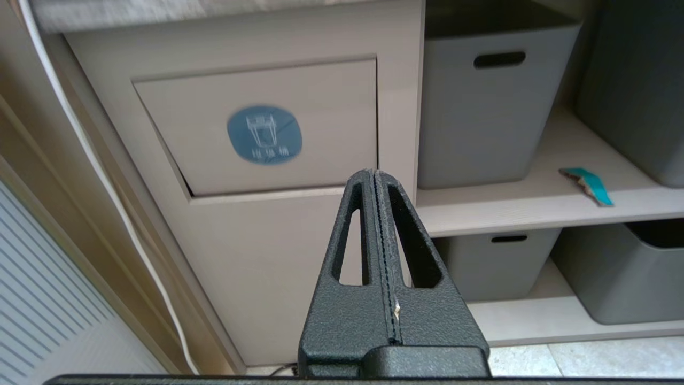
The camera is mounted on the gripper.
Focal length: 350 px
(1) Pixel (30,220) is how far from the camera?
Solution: 0.435 m
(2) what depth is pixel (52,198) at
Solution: 0.444 m
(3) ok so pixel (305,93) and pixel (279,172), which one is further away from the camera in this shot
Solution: Pixel (279,172)
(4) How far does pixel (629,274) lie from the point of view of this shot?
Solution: 0.738 m
